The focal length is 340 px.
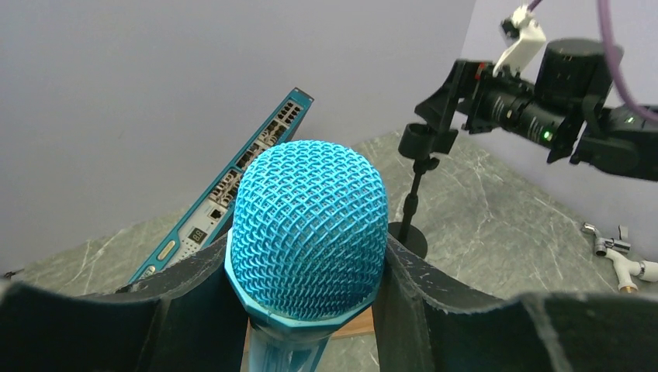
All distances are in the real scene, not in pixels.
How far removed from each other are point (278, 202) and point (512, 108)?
0.43 m

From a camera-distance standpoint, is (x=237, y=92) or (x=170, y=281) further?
(x=237, y=92)

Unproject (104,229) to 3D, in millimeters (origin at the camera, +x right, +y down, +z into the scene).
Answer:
(-489, 90, 726)

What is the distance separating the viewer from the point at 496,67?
432mm

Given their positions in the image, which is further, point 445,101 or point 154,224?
point 154,224

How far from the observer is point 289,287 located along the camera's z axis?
84 millimetres

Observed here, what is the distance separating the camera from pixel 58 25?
0.49 meters

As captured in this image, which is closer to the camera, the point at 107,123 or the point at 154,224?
the point at 107,123

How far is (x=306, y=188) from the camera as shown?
83mm

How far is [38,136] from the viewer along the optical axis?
0.56 metres

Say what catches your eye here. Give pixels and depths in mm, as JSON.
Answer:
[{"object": "blue microphone", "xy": [309, 225], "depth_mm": 81}]

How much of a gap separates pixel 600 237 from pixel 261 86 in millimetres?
786

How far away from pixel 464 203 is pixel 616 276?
0.31 metres

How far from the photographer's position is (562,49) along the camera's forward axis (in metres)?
0.35

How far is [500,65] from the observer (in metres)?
0.43

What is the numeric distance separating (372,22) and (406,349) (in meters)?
0.80

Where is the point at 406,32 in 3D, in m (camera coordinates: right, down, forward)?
(0.192, -0.379, 0.813)

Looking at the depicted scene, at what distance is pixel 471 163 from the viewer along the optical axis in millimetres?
906
